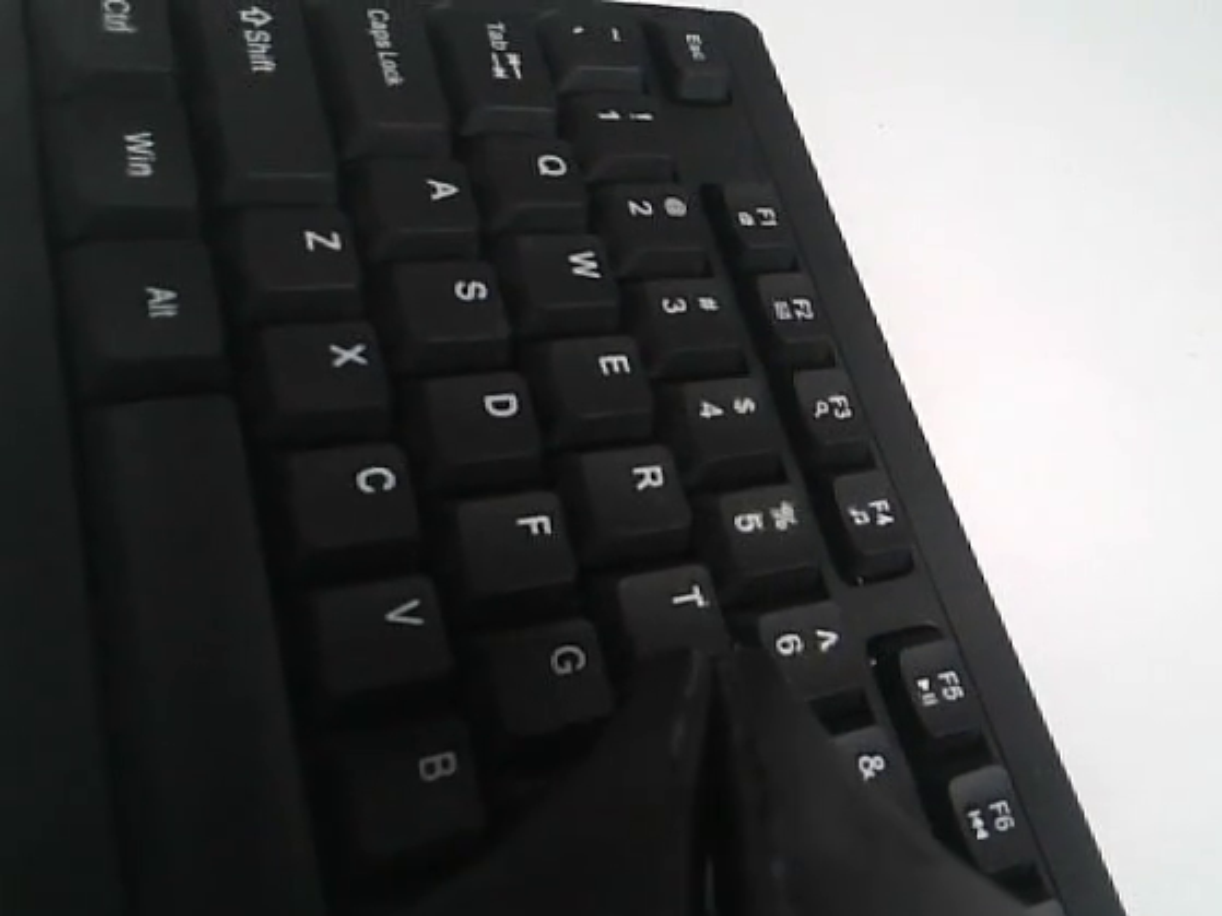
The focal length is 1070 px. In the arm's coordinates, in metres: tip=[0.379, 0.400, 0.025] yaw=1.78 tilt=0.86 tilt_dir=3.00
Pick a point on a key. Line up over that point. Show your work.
Key: pixel (138, 300)
Going straight down, the gripper lands at: (651, 807)
Error right in the picture ≈ -0.070 m
Error up in the picture ≈ 0.059 m
Picture right, in the arm's axes = (cos(yaw), sin(yaw)) = (cos(1.78), sin(1.78)) = (-0.208, 0.978)
Picture up, in the arm's axes = (-sin(yaw), cos(yaw)) = (-0.978, -0.208)
Move = error right · picture right + error up · picture up = -0.070 · (-0.208, 0.978) + 0.059 · (-0.978, -0.208) = (-0.043, -0.081) m
Target = tip + move = (0.379, 0.400) + (-0.043, -0.081) = (0.336, 0.319) m
Length of the move = √((-0.043)² + (-0.081)²) = 0.092 m
Lined up already (within 0.02 m)? 0.092 ≥ 0.02, so no
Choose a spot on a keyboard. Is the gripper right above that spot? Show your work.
Keyboard: pixel (449, 381)
Going straight down, the gripper lands at: (651, 807)
Error right in the picture ≈ -0.031 m
Error up in the picture ≈ 0.056 m
Picture right, in the arm's axes = (cos(yaw), sin(yaw)) = (cos(1.78), sin(1.78)) = (-0.208, 0.978)
Picture up, in the arm's axes = (-sin(yaw), cos(yaw)) = (-0.978, -0.208)
Move = error right · picture right + error up · picture up = -0.031 · (-0.208, 0.978) + 0.056 · (-0.978, -0.208) = (-0.048, -0.042) m
Target = tip + move = (0.379, 0.400) + (-0.048, -0.042) = (0.331, 0.358) m
Length of the move = √((-0.048)² + (-0.042)²) = 0.064 m
Lined up (within 0.02 m)? 0.064 ≥ 0.02, so no
